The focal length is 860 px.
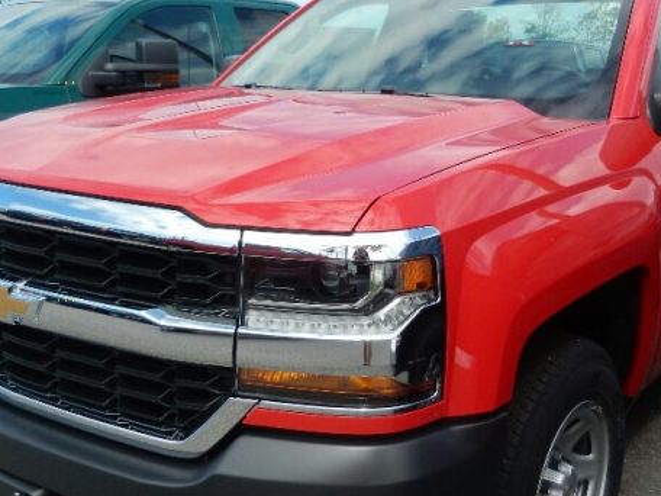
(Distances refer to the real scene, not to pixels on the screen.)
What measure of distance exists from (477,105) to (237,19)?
3594mm

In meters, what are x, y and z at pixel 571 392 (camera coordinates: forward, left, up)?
(2.10, -0.59, -0.35)

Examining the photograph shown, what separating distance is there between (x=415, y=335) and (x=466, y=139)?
26.9 inches

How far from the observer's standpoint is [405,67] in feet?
10.0

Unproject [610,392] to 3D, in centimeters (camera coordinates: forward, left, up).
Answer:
(232, -76, -39)

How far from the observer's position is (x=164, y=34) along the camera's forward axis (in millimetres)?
5228

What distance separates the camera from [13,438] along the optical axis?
2.04m

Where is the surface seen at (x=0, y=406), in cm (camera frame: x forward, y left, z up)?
(215, 82, -39)

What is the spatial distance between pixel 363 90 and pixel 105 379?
150 cm

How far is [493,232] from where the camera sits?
6.03ft

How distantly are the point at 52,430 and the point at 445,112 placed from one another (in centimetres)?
134

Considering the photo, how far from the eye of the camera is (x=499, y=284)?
1.81 m

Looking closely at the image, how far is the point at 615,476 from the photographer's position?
246cm

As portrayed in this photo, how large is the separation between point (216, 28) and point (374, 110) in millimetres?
3422

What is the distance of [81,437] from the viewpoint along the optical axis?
1967 millimetres

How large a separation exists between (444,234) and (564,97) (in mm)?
1144

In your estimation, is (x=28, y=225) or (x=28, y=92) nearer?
(x=28, y=225)

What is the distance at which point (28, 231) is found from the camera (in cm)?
200

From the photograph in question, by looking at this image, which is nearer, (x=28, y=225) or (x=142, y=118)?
(x=28, y=225)

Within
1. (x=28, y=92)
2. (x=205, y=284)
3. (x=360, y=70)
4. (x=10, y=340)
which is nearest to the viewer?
(x=205, y=284)

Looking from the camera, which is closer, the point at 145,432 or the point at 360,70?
the point at 145,432

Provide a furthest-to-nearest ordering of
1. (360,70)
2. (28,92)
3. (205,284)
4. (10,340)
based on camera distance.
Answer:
(28,92) > (360,70) > (10,340) > (205,284)

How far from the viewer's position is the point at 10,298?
2.03 m
